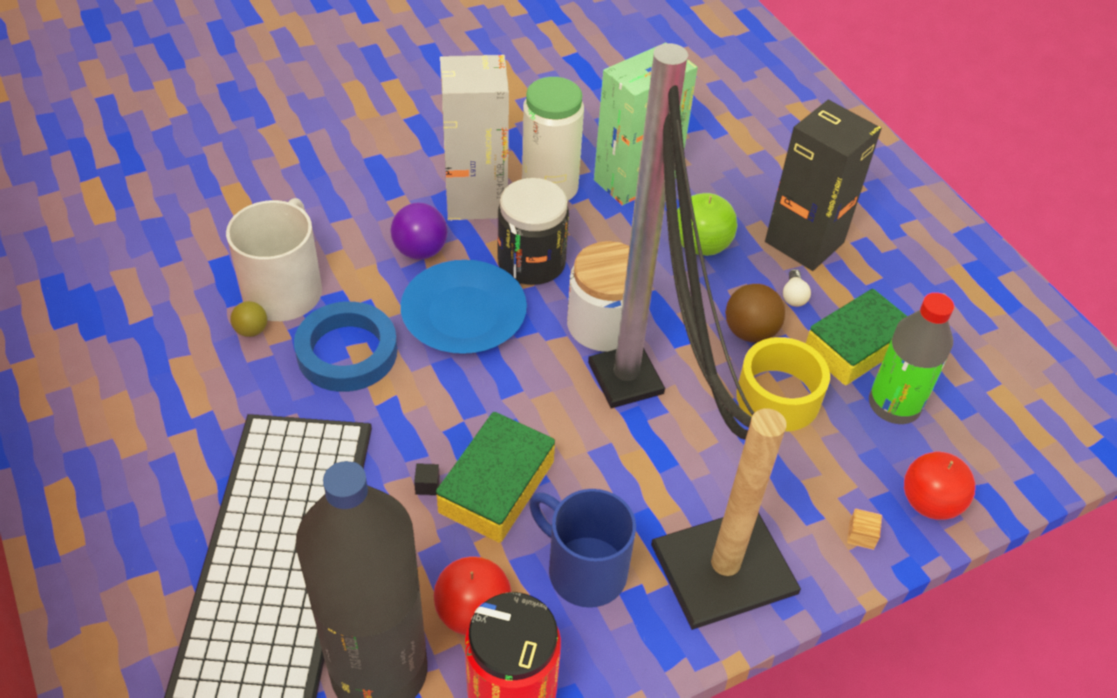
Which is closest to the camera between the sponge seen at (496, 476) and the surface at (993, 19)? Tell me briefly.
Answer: Looks like the sponge seen at (496, 476).
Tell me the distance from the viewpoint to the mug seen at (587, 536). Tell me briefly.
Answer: Roughly 1.13 meters from the viewpoint.
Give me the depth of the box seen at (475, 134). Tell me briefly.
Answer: Approximately 1.32 meters.
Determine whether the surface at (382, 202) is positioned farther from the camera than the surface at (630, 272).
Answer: Yes
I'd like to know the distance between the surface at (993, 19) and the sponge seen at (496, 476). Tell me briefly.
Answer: Estimated: 2.41 meters.
